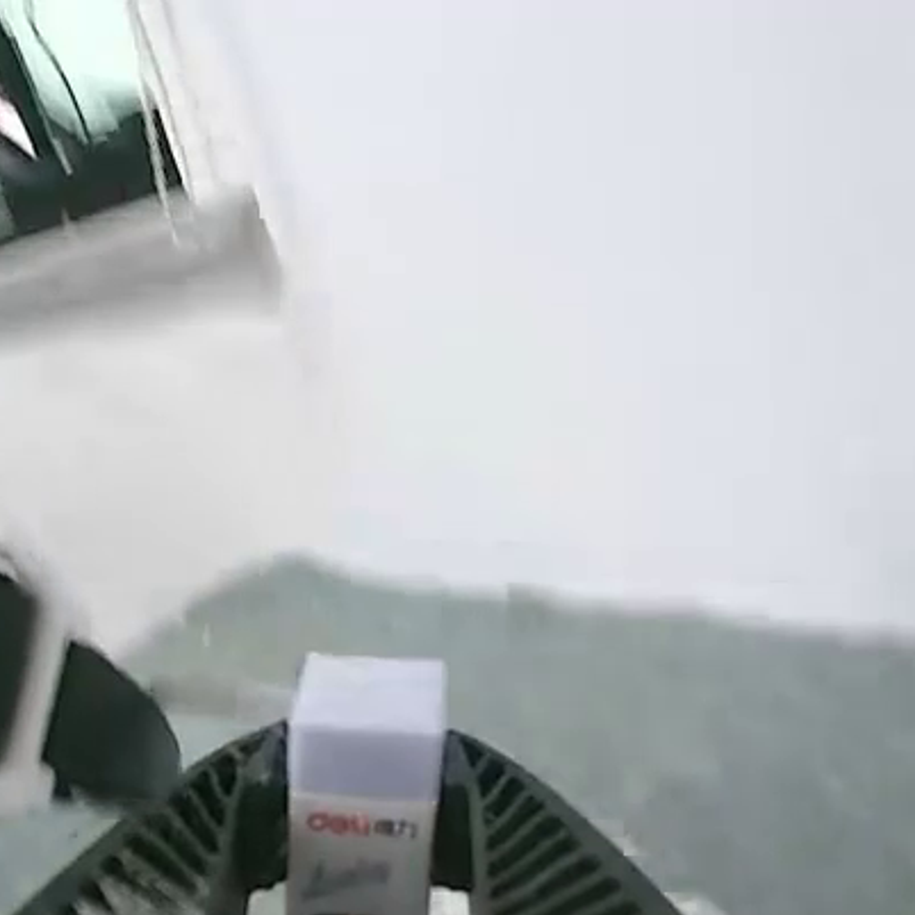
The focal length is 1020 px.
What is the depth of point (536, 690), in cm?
52.3
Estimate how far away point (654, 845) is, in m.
0.41
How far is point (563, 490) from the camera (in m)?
0.58
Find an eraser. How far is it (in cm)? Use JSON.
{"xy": [363, 854], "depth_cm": 11.7}
